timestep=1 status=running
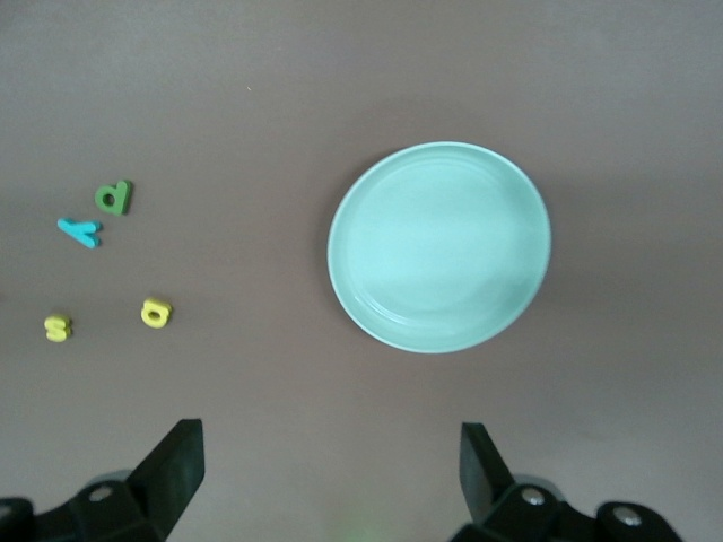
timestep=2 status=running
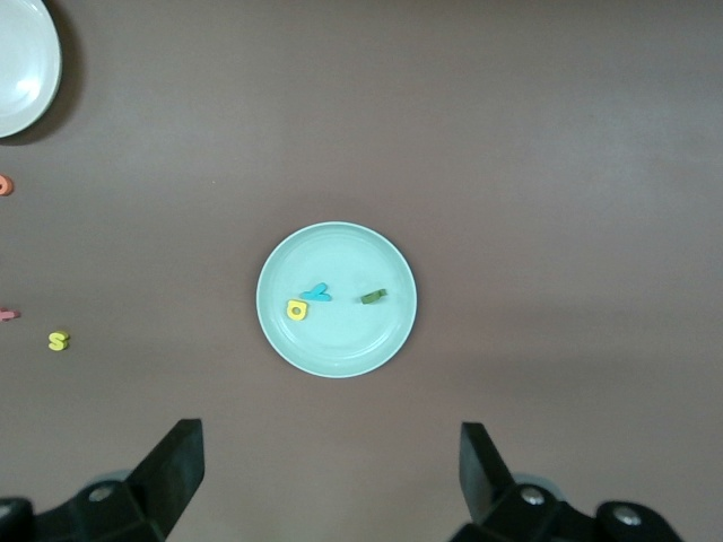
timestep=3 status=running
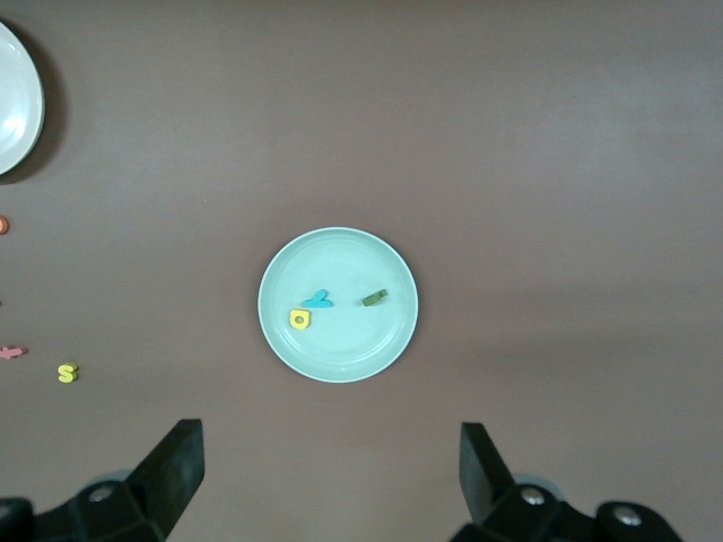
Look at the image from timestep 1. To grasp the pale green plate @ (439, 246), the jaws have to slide right.
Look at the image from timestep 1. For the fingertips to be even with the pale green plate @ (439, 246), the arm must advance 9.9 inches.
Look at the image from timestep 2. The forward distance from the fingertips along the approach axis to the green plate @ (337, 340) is 15.8 inches.
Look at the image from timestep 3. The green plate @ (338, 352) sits 16.3 inches from the gripper's fingertips.
